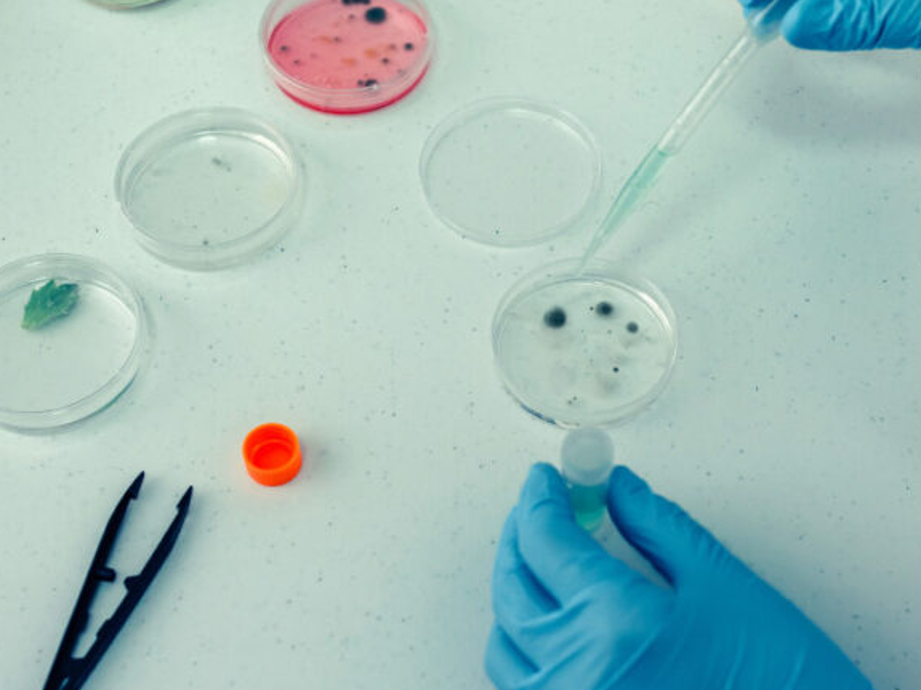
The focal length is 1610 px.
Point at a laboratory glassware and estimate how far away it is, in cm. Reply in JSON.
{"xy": [50, 348], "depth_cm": 63.8}
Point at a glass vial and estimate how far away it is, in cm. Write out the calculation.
Pixel: (587, 473)
Endpoints: (585, 428), (590, 529)
Apparent size = √((590 - 585)² + (529 - 428)²) = 101 px
Physical size ≈ 3.7 cm
Distance from the camera = focal length × physical size / apparent size = 1610 × 3.7 / 101 = 59.0 cm
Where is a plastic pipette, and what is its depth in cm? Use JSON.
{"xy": [719, 80], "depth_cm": 68.8}
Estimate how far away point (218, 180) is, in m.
0.68
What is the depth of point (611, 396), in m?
0.64
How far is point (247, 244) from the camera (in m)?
0.65
